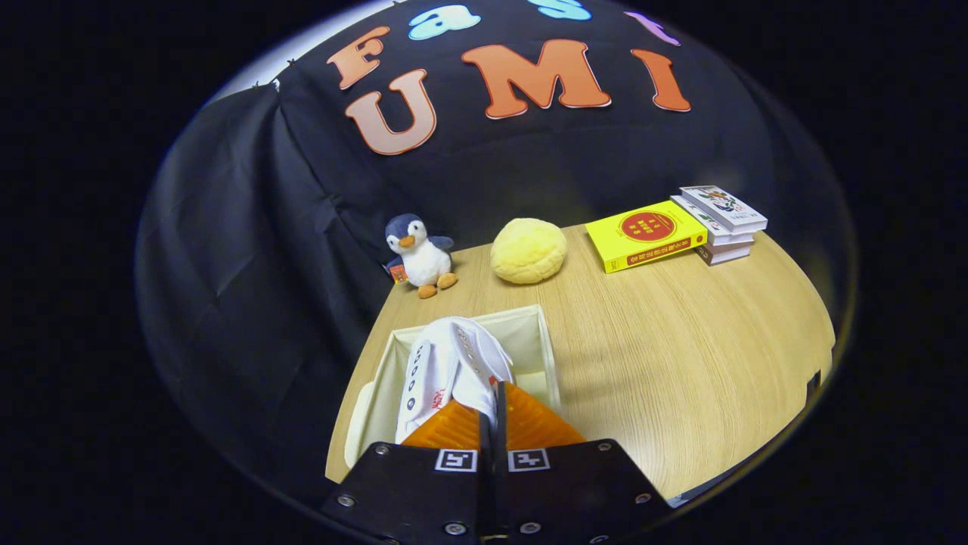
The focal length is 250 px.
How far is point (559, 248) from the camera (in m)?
0.478
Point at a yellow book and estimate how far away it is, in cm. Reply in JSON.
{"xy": [653, 232], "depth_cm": 44.6}
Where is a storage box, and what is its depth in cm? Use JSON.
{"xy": [516, 326], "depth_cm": 25.3}
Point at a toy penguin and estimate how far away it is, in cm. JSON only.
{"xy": [418, 248], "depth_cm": 55.1}
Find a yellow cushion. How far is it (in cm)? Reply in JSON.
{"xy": [529, 248], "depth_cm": 46.6}
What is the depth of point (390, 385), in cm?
24.3
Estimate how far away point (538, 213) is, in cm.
71.7
